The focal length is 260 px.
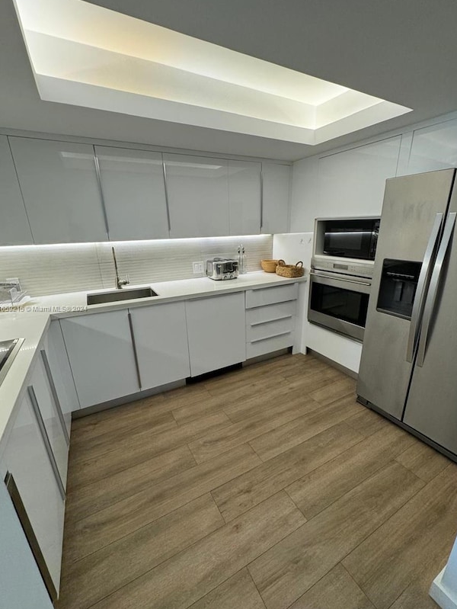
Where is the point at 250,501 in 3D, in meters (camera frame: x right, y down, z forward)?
(0.13, 1.13, 1.49)

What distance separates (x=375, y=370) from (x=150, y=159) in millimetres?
2554

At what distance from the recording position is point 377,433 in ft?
6.36

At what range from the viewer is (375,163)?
6.93 feet

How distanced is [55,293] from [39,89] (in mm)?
1520

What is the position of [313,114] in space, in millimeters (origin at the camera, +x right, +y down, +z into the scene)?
(763, -1692, 2373)

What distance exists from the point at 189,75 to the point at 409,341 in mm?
2358

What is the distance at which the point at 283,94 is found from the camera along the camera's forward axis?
2.19 m

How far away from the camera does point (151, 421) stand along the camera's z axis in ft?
6.97

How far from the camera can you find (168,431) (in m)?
2.03

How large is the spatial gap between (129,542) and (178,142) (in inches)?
106

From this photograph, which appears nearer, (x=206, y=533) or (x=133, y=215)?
(x=206, y=533)

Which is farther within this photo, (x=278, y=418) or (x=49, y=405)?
(x=278, y=418)

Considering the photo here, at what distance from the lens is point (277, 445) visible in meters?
1.86

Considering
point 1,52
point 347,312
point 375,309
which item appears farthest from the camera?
point 347,312

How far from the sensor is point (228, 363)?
2673 mm

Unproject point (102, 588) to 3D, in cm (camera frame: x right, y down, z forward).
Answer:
(-56, 125, 115)

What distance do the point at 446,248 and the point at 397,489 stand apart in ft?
4.77

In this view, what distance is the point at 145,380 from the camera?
231 centimetres

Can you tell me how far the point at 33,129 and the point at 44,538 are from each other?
2405 millimetres

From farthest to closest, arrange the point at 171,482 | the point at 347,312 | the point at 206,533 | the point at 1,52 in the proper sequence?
the point at 347,312 → the point at 171,482 → the point at 206,533 → the point at 1,52

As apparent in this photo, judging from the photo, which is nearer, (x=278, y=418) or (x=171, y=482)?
(x=171, y=482)

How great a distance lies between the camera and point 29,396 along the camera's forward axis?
1.13m
